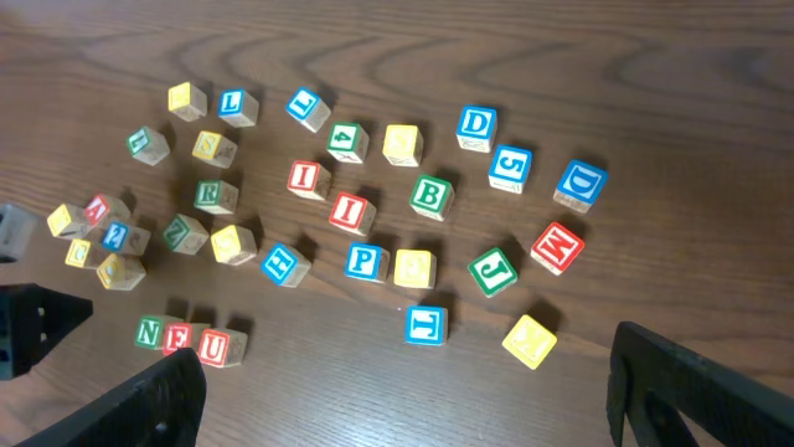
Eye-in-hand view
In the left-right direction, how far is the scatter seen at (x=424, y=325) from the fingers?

Right 0.025 metres

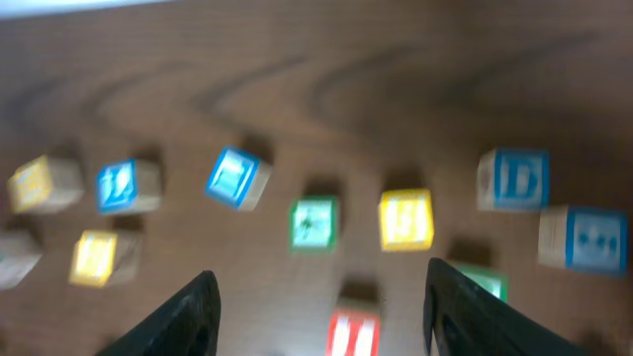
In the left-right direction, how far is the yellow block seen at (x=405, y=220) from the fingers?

Right 0.056 metres

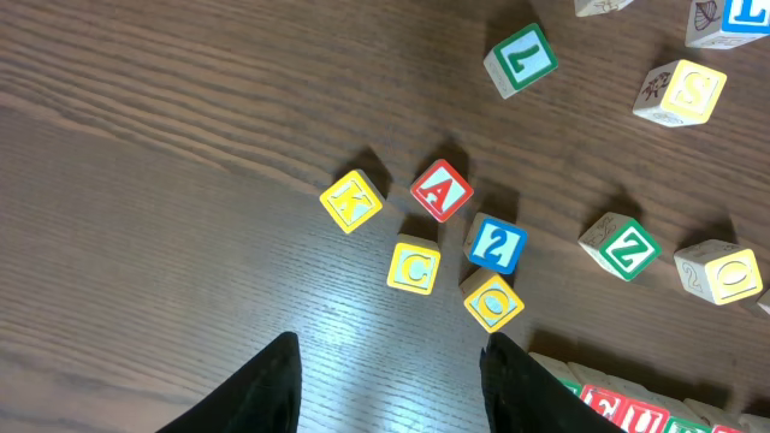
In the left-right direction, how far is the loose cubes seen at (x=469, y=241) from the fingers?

Right 0.055 metres

